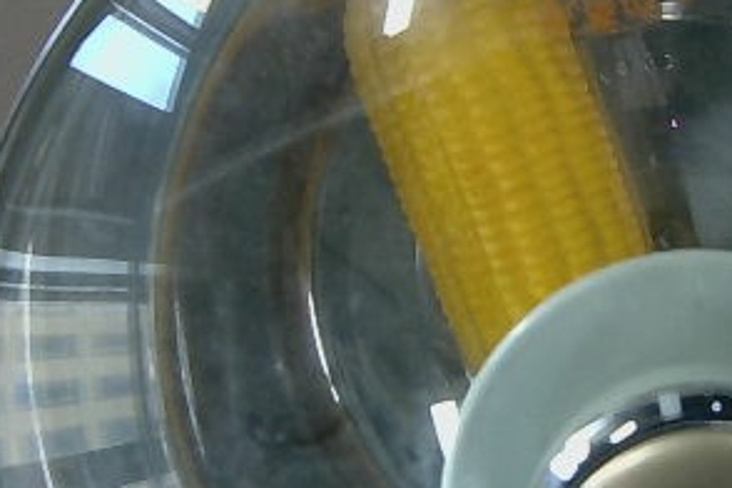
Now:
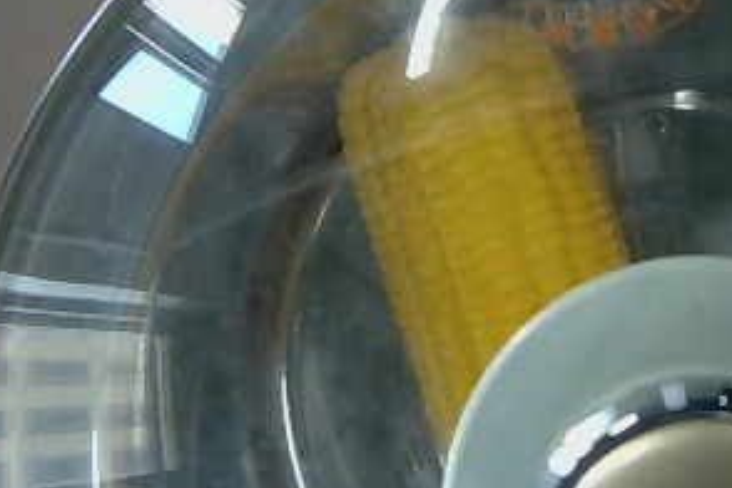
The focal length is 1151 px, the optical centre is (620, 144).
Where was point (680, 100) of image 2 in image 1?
[666, 11]
